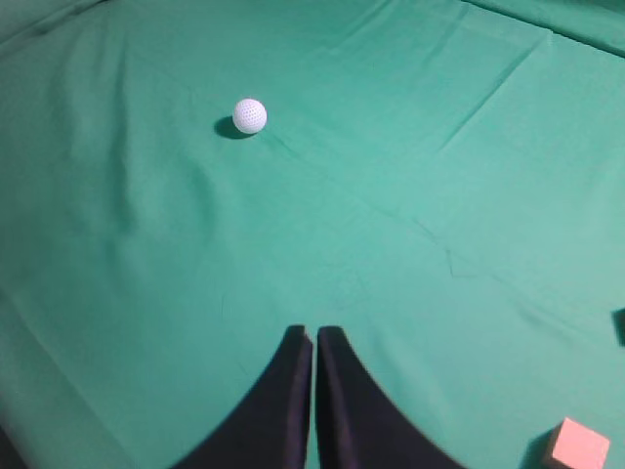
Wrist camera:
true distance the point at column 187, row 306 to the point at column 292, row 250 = 0.113 meters.
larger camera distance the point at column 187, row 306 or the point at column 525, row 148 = The point at column 525, row 148.
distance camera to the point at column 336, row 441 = 0.070 meters.
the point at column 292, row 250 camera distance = 0.482 meters.
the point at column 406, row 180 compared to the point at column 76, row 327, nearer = The point at column 76, row 327.
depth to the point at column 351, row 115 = 0.593 meters.
